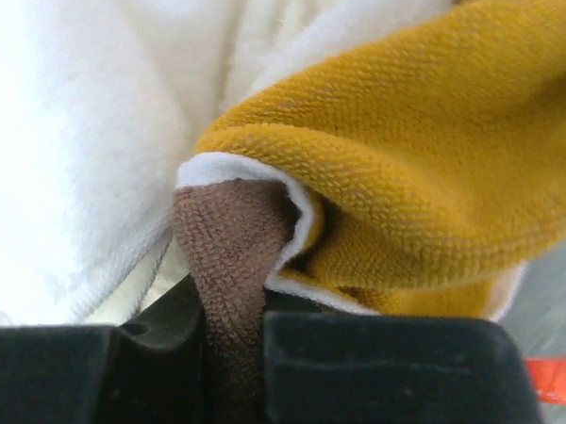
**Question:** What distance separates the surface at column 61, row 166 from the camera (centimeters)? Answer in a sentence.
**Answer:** From the lens, the surface at column 61, row 166 is about 13.1 centimeters away.

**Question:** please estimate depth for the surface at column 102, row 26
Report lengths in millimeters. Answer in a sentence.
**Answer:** The distance from the camera to the surface at column 102, row 26 is 125 millimeters.

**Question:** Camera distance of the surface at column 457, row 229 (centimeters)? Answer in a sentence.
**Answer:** Seen from the camera, the surface at column 457, row 229 lies at a depth of 9.2 centimeters.

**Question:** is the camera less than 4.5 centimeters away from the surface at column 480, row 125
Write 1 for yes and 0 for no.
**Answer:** 0

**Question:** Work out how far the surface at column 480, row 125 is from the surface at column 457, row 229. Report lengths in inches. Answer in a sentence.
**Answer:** Taking depth into account, the surface at column 480, row 125 and the surface at column 457, row 229 are 1.2 inches apart.

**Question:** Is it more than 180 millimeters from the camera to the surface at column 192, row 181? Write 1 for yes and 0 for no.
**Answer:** 0

